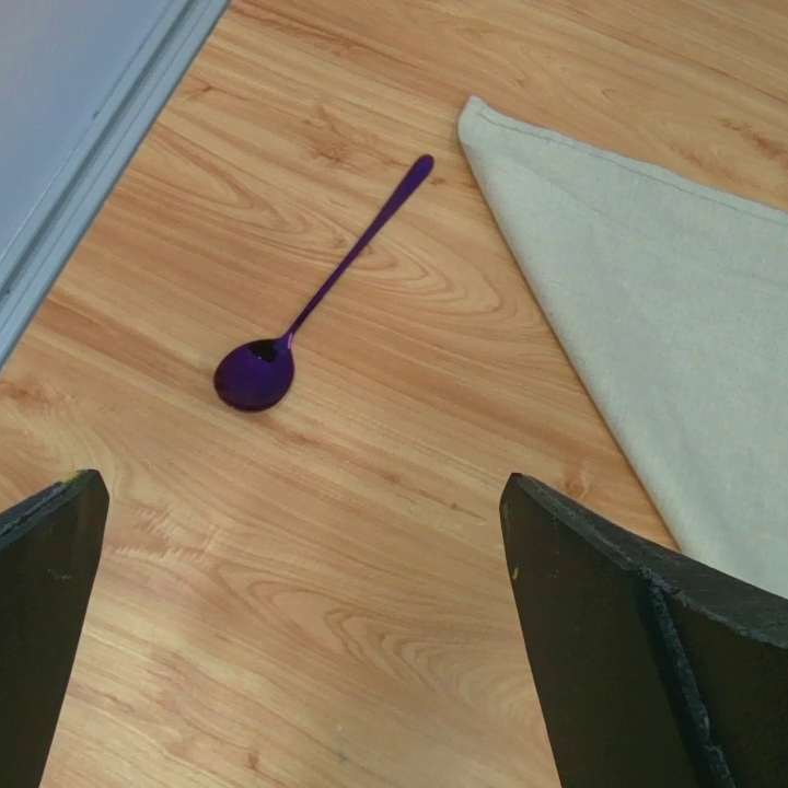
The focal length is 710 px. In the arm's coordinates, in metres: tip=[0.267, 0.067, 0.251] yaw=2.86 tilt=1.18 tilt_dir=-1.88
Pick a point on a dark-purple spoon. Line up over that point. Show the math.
Dark-purple spoon: pixel (256, 377)
Going straight down, the gripper lands at: (275, 571)
Offset right in the image ≈ -0.012 m
Offset up in the image ≈ 0.100 m
Image right, in the arm's axes = (cos(yaw), sin(yaw)) = (cos(2.86), sin(2.86)) = (-0.961, 0.278)
Image up, in the arm's axes = (-sin(yaw), cos(yaw)) = (-0.278, -0.961)
Move = offset right × image right + offset up × image up = -0.012 × (-0.961, 0.278) + 0.100 × (-0.278, -0.961) = (-0.016, -0.099) m
Target = tip + move = (0.267, 0.067) + (-0.016, -0.099) = (0.251, -0.032) m
Distance to move = √((-0.016)² + (-0.099)²) = 0.100 m
Lined up to begin with (within 0.02 m)? 0.100 ≥ 0.02, so no
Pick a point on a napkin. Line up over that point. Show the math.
Napkin: pixel (780, 362)
Going straight down, the gripper lands at: (275, 571)
Offset right in the image ≈ 0.308 m
Offset up in the image ≈ 0.128 m
Image right, in the arm's axes = (cos(yaw), sin(yaw)) = (cos(2.86), sin(2.86)) = (-0.961, 0.278)
Image up, in the arm's axes = (-sin(yaw), cos(yaw)) = (-0.278, -0.961)
Move = offset right × image right + offset up × image up = 0.308 × (-0.961, 0.278) + 0.128 × (-0.278, -0.961) = (-0.332, -0.037) m
Target = tip + move = (0.267, 0.067) + (-0.332, -0.037) = (-0.065, 0.030) m
Distance to move = √((-0.332)² + (-0.037)²) = 0.334 m
Lined up to begin with (within 0.02 m)? 0.334 ≥ 0.02, so no
